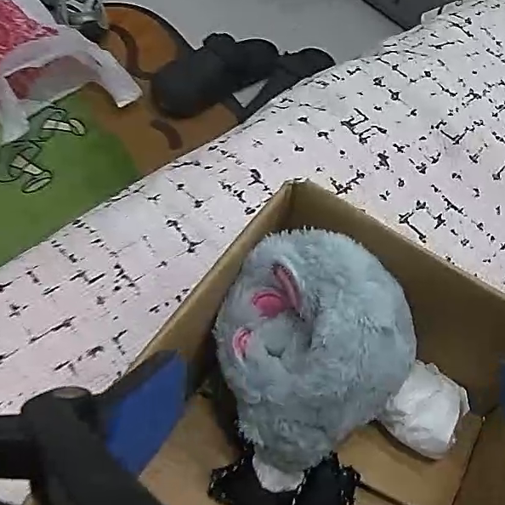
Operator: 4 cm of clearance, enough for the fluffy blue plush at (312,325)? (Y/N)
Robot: N
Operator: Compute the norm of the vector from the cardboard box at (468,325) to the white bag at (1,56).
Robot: 92.6 cm
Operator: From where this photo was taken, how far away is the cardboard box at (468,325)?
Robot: 29.6 cm
